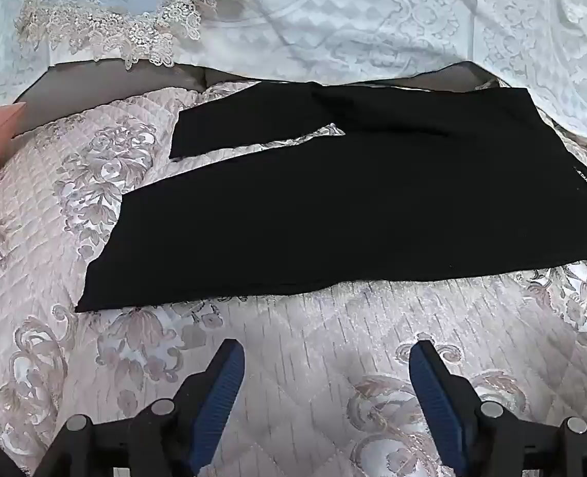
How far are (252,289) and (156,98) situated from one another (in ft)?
1.52

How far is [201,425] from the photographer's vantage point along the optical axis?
0.228ft

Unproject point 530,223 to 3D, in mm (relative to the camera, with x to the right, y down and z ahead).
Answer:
(213, -18, 229)

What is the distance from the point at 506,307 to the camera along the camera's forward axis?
18.5cm

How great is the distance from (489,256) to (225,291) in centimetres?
19.8

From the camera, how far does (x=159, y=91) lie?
504 mm

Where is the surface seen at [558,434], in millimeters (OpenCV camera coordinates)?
(71, 52, 50)

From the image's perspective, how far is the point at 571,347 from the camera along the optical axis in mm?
154

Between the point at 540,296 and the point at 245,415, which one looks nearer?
the point at 245,415

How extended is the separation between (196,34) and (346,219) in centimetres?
45.6

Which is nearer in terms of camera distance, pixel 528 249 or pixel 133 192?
pixel 528 249

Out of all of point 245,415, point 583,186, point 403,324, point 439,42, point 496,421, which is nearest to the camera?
point 496,421

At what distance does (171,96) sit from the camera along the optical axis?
1.614ft

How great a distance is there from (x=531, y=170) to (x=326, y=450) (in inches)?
14.13

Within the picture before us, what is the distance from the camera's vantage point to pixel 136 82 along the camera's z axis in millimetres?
490

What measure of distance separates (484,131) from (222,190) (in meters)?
0.34

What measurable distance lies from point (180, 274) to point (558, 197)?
14.81 inches

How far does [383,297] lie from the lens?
19.6 centimetres

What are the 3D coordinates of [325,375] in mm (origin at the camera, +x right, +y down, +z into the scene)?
(17, 76, 163)

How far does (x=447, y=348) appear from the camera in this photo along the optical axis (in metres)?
0.17

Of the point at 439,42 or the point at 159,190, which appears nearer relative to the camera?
the point at 159,190

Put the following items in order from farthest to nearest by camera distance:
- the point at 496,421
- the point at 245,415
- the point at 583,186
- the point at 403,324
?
the point at 583,186, the point at 403,324, the point at 245,415, the point at 496,421

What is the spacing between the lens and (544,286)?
19.3cm
